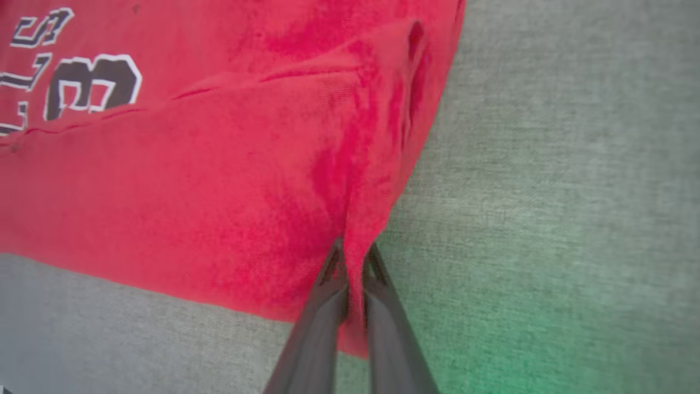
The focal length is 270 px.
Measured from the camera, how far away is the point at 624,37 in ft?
0.253

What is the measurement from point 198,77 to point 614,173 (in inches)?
5.92

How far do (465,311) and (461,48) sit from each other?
0.279 feet

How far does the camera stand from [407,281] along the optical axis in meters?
0.089

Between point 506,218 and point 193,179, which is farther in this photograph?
point 193,179

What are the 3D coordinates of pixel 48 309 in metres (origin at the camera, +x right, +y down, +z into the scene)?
(-0.176, 0.065, 0.149)

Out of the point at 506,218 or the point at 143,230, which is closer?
the point at 506,218

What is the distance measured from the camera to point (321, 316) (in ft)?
0.211

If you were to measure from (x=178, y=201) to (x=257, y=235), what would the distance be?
0.040 meters

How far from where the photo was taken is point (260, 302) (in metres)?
0.101

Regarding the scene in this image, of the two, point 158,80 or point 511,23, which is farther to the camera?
point 158,80

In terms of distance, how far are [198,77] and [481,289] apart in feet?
0.437

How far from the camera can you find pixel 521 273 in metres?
0.080

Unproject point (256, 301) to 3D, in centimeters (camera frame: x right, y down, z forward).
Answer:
(-3.5, 3.9, 10.1)

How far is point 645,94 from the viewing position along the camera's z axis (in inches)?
2.94

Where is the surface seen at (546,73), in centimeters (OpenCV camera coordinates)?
(6.0, -3.8, 8.2)

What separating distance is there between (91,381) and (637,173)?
0.254 meters

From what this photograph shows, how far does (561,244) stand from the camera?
0.078 metres

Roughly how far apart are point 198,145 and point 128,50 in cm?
7.2

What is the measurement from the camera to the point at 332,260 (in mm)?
85

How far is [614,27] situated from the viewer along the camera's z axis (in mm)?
78
